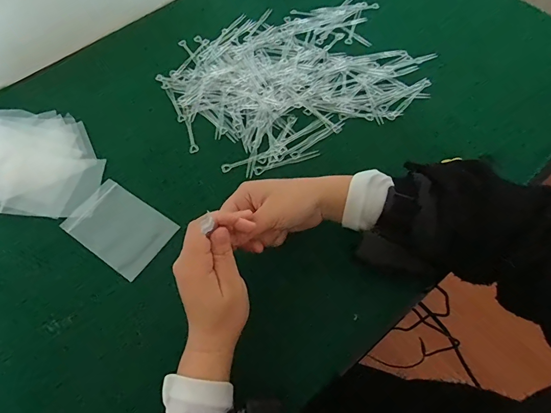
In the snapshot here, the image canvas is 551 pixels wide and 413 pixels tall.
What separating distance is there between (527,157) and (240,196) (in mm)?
721

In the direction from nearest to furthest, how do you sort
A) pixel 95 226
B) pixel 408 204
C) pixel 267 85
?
pixel 408 204 < pixel 95 226 < pixel 267 85

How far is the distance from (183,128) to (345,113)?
221 millimetres

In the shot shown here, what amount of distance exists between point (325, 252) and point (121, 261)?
0.27 meters

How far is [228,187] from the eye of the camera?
45.6 centimetres

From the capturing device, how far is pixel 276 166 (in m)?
0.46

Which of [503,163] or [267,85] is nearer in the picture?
[267,85]

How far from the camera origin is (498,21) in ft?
2.07

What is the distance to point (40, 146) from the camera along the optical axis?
0.49m

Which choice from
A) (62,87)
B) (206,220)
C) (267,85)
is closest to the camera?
(206,220)

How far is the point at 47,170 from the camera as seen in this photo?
473 millimetres

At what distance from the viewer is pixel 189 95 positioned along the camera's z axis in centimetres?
52.3

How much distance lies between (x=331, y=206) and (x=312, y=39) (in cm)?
32.5

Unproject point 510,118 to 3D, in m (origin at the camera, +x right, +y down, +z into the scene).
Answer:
(0.491, -0.184, 0.751)

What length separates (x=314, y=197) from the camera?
0.36 m

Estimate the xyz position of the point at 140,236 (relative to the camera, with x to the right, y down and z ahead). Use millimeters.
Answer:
(-157, 36, 428)

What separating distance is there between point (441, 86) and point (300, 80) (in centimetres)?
47.8

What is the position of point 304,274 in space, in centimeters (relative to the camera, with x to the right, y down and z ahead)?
(4.2, 10.0, 52.9)

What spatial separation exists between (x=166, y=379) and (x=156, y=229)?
0.563 feet

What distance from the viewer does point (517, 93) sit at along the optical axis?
708 millimetres

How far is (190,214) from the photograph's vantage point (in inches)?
17.31

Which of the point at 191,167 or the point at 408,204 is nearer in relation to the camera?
the point at 408,204

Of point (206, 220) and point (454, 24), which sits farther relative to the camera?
point (454, 24)
